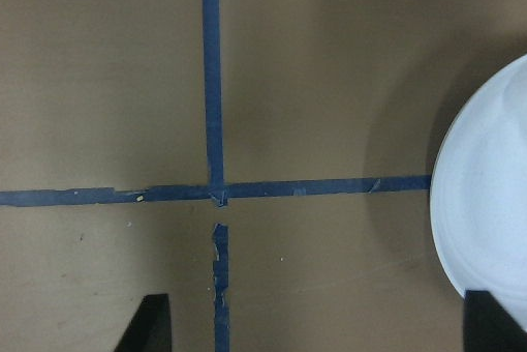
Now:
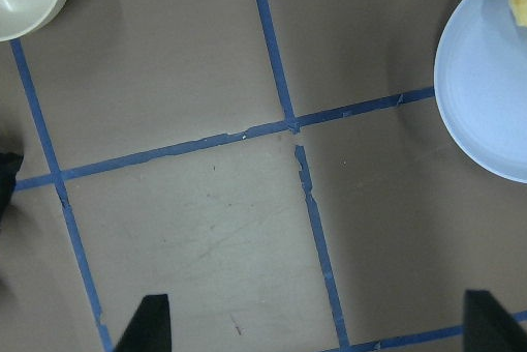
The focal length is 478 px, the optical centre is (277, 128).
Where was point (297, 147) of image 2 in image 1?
[218, 226]
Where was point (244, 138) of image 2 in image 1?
[139, 200]
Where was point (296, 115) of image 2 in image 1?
[226, 181]
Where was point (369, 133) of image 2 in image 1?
[324, 223]
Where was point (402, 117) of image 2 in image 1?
[372, 209]
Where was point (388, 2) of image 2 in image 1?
[390, 49]
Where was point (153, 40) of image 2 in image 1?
[18, 17]
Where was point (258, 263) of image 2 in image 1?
out of view
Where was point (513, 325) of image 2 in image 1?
on the gripper
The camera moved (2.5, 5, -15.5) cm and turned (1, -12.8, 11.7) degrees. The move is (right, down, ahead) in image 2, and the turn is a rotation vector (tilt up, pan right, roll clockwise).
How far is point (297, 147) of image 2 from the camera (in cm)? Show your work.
Match in image 1: (218, 226)
Lens distortion: small
Without the rotation = (218, 226) rotated by (-1, 12.8, -11.7) degrees = (347, 234)
Disparity in y = 234 - 147 = 87 px
Pixels from centre = 234 - 128 = 106 px
Depth = (focal length * move down - pixels from centre * move ahead) / disparity = (478 * 5 - 106 * (-15.5)) / 87 = (2390 - (-1643)) / 87 = 4033 / 87 = 46.4 cm
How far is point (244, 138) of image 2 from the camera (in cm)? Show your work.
Match in image 1: (139, 200)
Lens distortion: small
Without the rotation = (139, 200) rotated by (-1, 12.8, -11.7) degrees = (266, 221)
Disparity in y = 221 - 138 = 83 px
Pixels from centre = 221 - 128 = 93 px
Depth = (focal length * move down - pixels from centre * move ahead) / disparity = (478 * 5 - 93 * (-15.5)) / 83 = (2390 - (-1441.5)) / 83 = 3831.5 / 83 = 46.2 cm
